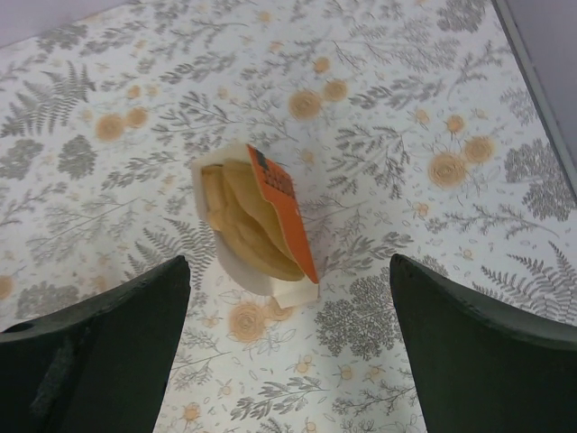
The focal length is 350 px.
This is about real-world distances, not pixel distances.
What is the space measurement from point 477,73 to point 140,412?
45.5cm

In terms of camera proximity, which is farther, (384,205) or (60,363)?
(384,205)

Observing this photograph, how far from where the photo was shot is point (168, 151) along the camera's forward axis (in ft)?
1.474

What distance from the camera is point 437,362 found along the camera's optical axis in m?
0.102

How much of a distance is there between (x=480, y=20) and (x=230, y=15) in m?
0.311

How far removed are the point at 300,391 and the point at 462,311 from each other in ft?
1.101

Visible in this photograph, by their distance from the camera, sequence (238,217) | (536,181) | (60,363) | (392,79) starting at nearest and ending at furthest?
1. (60,363)
2. (238,217)
3. (536,181)
4. (392,79)

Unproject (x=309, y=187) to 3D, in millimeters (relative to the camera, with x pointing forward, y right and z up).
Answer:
(413, 21, 39)

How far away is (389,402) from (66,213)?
1.489ft

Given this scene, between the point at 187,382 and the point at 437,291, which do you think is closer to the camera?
the point at 437,291

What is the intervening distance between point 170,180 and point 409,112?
30.0 cm

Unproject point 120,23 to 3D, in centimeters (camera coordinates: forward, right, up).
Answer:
(49.4, -24.3, 27.8)

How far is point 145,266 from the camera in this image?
42.9 cm

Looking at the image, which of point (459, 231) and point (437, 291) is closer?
point (437, 291)

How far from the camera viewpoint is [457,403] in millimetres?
90

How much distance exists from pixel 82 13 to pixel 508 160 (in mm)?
594

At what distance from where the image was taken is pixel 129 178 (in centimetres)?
45.2

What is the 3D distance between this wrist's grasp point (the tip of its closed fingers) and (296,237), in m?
0.204

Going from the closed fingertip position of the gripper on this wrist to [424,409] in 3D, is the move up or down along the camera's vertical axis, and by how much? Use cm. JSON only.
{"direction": "down", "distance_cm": 4.2}

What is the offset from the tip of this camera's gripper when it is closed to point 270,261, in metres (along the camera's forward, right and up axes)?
(0.204, -0.019, -0.021)

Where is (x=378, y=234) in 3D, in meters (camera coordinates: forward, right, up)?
(0.392, 0.095, -0.016)

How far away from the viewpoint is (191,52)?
1.533ft

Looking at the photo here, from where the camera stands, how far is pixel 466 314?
85 mm

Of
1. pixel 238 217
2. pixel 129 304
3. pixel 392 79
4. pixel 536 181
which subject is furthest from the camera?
pixel 392 79

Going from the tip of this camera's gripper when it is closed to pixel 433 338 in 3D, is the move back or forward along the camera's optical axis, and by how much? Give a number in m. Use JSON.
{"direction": "back", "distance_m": 0.044}

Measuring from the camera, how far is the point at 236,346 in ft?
1.301

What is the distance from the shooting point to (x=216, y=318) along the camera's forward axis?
1.329 ft
